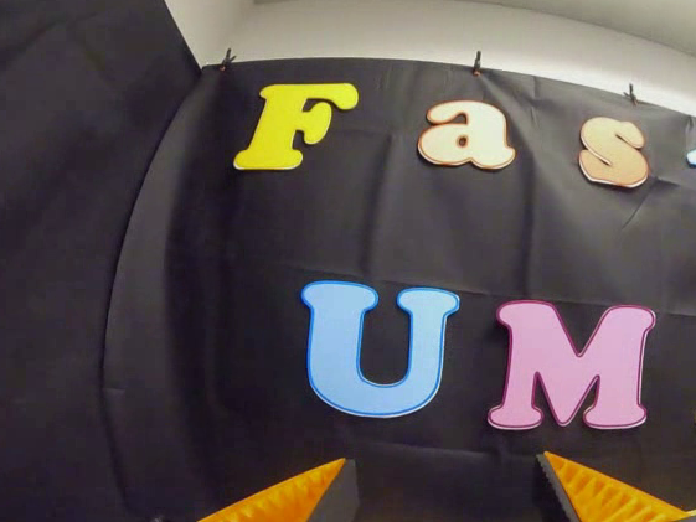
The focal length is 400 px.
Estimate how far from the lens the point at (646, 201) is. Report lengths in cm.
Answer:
61.4 cm.
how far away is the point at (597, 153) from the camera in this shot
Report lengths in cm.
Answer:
66.8 cm.
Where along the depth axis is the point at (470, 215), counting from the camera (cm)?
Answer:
69.6 cm.
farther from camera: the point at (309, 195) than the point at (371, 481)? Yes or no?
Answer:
Yes.
